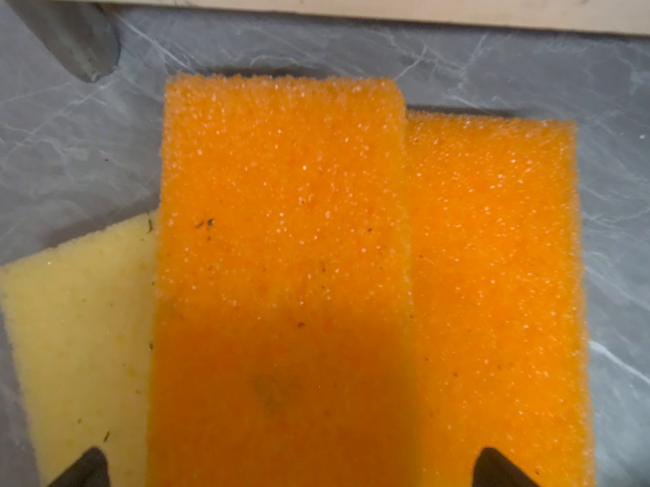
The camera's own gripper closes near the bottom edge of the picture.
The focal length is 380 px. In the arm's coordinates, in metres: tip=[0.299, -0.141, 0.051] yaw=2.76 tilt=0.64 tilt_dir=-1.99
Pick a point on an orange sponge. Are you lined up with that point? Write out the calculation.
Orange sponge: pixel (287, 246)
Where the gripper would land, going straight down: (289, 475)
Error right in the image ≈ -0.001 m
Error up in the image ≈ 0.053 m
Image right, in the arm's axes = (cos(yaw), sin(yaw)) = (cos(2.76), sin(2.76)) = (-0.928, 0.372)
Image up, in the arm's axes = (-sin(yaw), cos(yaw)) = (-0.372, -0.928)
Move = error right × image right + error up × image up = -0.001 × (-0.928, 0.372) + 0.053 × (-0.372, -0.928) = (-0.019, -0.050) m
Goal = tip + move = (0.299, -0.141) + (-0.019, -0.050) = (0.280, -0.191) m
Length of the move = √((-0.019)² + (-0.050)²) = 0.053 m
Lined up (within 0.02 m)? 0.053 ≥ 0.02, so no
